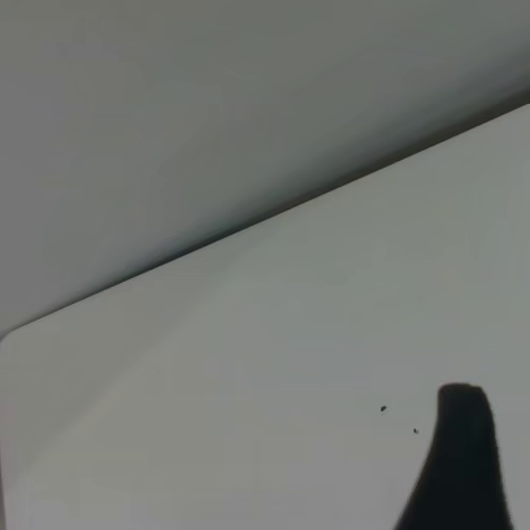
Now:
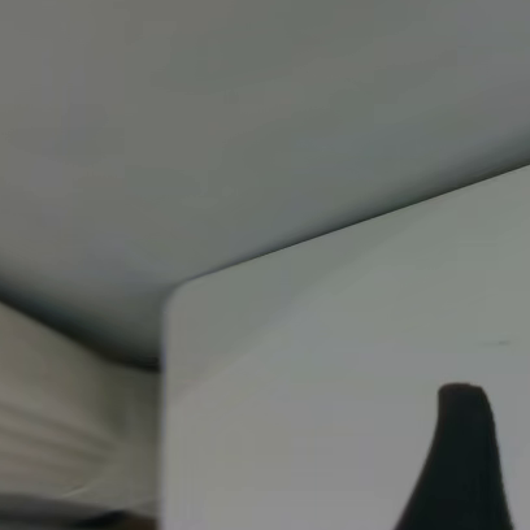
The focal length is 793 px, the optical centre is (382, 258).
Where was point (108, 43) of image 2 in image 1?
out of view
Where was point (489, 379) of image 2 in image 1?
[289, 485]
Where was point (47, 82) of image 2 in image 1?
out of view
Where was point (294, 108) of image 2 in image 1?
out of view
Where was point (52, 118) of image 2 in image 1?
out of view
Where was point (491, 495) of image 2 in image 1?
on the gripper
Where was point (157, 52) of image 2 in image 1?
out of view
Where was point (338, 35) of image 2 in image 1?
out of view
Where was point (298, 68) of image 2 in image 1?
out of view
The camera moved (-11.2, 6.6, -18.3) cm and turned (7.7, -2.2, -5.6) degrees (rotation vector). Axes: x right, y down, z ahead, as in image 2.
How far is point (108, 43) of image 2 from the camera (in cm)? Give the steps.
In image 1: out of view, so can't triangulate
Depth by eye ≈ 46.3 cm
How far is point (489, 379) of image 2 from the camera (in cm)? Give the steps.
In image 1: (289, 485)
Lens distortion: small
With the camera's turn undone = (289, 485) rotated by (-7.7, 2.2, 5.6) degrees = (288, 595)
Shift in y = 595 − 379 = 216 px
Pixels from centre = 595 − 258 = 337 px
Depth = (focal length × move down − pixels from centre × move ahead) / shift = (793 × 6.6 − 337 × (-18.3)) / 216 = (5233.8 − (-6167.1)) / 216 = 11400.9 / 216 = 52.8 cm
